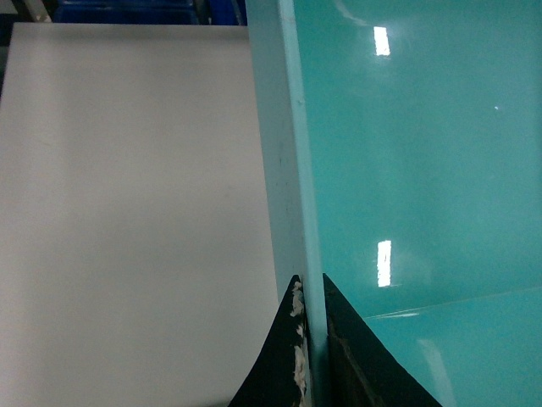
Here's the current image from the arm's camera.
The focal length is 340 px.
<question>Can you tell how far the spot at pixel (399,287) is from the camera? Measure in centimeters. Tell me briefly.</question>
<answer>19.1 centimetres, roughly.</answer>
<question>So how far away from us is the spot at pixel (409,231) in this picture? Measure in centimeters. Tell me briefly.</question>
<answer>Approximately 19.4 centimetres.</answer>
<question>Please estimate how far the spot at pixel (195,189) lies from the spot at pixel (409,231). Measure in centimeters. Tell me briefly.</question>
<answer>~26.7 centimetres</answer>
